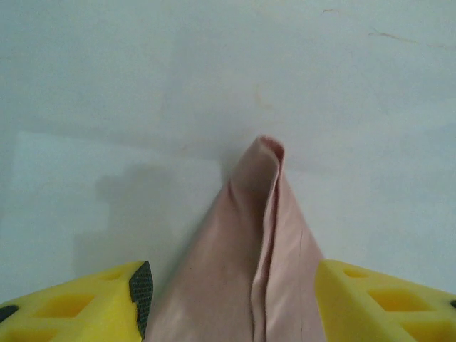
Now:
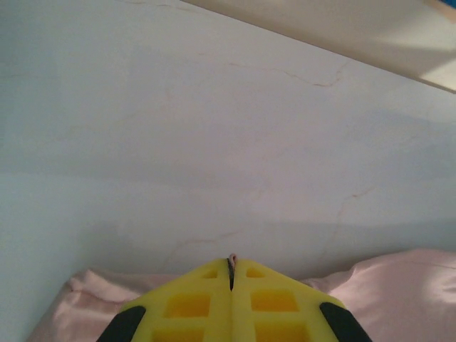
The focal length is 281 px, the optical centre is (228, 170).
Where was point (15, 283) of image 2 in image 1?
out of view
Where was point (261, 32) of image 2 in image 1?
out of view
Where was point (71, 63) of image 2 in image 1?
[42, 27]
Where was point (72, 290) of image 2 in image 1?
out of view
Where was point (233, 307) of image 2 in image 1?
on the gripper
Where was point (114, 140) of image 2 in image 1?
[136, 219]
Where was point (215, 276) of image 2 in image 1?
on the gripper
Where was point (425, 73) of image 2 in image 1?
out of view
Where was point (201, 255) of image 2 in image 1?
out of view
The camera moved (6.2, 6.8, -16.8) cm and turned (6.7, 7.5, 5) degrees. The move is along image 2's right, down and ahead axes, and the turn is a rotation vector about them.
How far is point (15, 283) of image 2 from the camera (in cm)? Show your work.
In image 1: out of view, so can't triangulate
Depth ≈ 22.4 cm
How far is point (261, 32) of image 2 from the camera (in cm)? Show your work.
In image 1: out of view, so can't triangulate
Depth ≈ 38.4 cm
